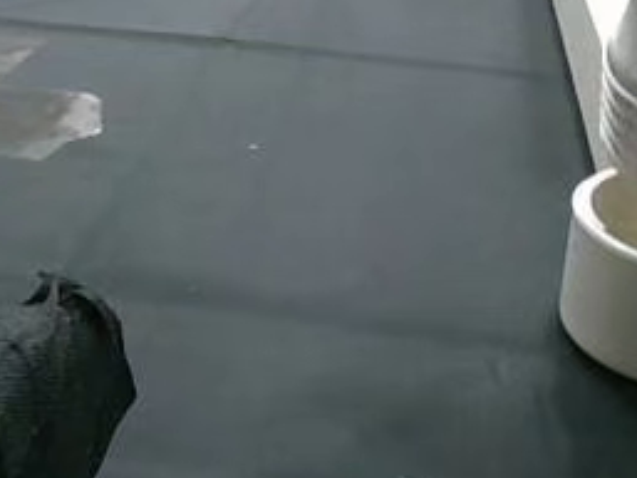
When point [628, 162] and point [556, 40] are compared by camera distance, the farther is point [556, 40].
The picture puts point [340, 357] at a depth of 252 mm.
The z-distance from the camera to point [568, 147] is 365 mm.
